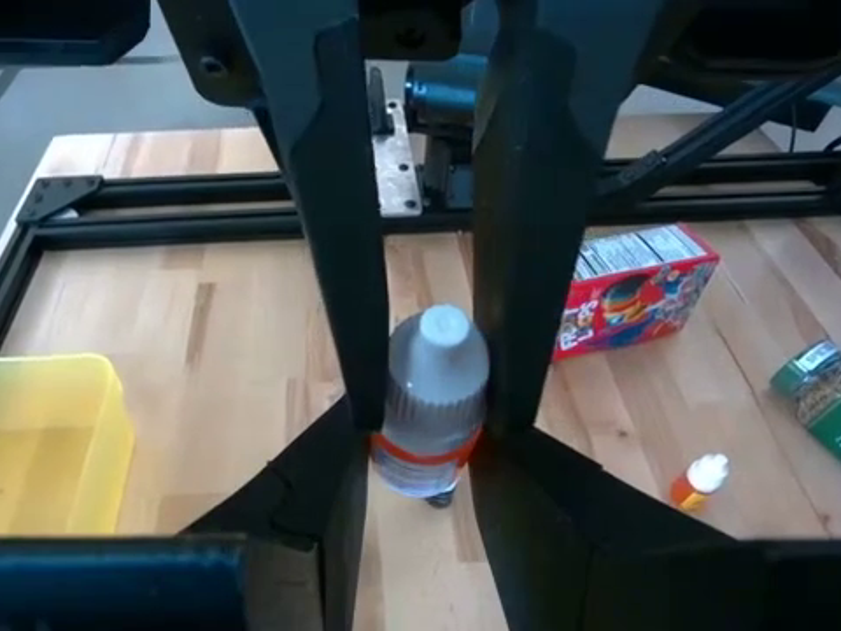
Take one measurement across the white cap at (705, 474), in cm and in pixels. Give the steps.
Actual span ≈ 2.5 cm
Endpoints: (693, 487), (724, 456)
Span in pixels = sqrt((724 - 693)^2 + (487 - 456)^2) = 44 px
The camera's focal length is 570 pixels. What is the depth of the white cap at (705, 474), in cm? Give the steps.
Depth = focal length * actual span / span in pixels = 570 * 2.5 / 44 = 32.4 cm
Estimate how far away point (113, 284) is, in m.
0.458
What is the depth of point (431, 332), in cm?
7.4
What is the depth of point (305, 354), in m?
0.414
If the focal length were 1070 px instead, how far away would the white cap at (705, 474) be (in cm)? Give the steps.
Depth = focal length * actual span / span in pixels = 1070 * 2.5 / 44 = 60.8 cm
